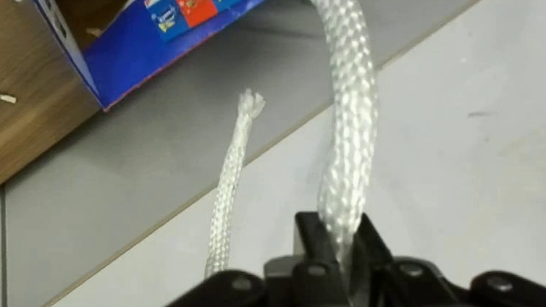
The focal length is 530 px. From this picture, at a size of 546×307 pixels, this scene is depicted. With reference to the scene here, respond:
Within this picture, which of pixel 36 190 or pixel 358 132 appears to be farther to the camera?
pixel 36 190

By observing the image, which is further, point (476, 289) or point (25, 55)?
point (25, 55)

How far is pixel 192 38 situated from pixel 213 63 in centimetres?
25.2

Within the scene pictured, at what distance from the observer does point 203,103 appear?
650mm

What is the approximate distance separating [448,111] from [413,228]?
12.0 cm

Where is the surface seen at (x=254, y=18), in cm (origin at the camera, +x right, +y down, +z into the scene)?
(-2.6, -18.4, 73.2)

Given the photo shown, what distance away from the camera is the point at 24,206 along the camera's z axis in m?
0.676

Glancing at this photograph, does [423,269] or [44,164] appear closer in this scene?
[423,269]

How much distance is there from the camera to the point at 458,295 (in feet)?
0.410

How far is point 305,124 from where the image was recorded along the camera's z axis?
531 mm

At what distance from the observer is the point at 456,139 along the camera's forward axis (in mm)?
434

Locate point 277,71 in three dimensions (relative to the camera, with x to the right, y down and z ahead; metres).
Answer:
(0.005, -0.095, 0.619)

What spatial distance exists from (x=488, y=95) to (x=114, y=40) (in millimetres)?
327

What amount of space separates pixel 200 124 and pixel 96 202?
0.152 m

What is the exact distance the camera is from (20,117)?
0.655 m

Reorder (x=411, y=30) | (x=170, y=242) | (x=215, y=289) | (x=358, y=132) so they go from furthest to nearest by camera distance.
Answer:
1. (x=411, y=30)
2. (x=170, y=242)
3. (x=358, y=132)
4. (x=215, y=289)

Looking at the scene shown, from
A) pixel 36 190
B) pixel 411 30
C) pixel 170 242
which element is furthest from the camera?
pixel 36 190

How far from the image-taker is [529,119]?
417 millimetres

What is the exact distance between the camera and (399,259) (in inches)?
5.36

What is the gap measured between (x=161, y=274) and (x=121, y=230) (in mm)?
94

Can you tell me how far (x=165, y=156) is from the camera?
2.000 feet

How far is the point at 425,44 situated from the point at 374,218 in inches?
8.18

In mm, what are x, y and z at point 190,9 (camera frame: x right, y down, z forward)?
(-71, -124, 458)
